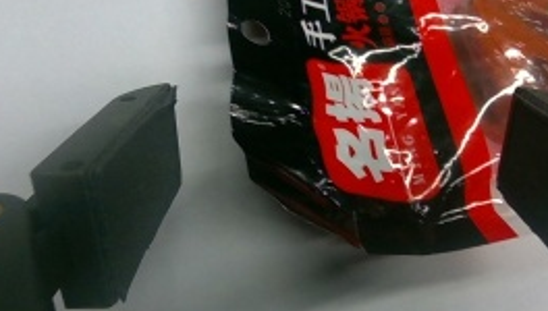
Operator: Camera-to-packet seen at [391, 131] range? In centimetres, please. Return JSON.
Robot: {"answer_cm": 11.4}
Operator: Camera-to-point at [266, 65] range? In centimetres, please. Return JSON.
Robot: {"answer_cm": 11.0}
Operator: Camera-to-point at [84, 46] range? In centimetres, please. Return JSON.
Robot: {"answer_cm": 12.4}
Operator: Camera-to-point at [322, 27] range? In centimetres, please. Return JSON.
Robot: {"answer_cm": 12.4}
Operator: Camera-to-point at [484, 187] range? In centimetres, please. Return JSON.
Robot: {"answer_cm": 11.0}
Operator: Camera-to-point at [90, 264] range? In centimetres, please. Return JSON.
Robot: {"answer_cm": 7.0}
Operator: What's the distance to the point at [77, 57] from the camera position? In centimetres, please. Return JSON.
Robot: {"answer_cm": 12.2}
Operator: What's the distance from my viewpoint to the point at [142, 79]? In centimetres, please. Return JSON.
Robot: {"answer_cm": 12.3}
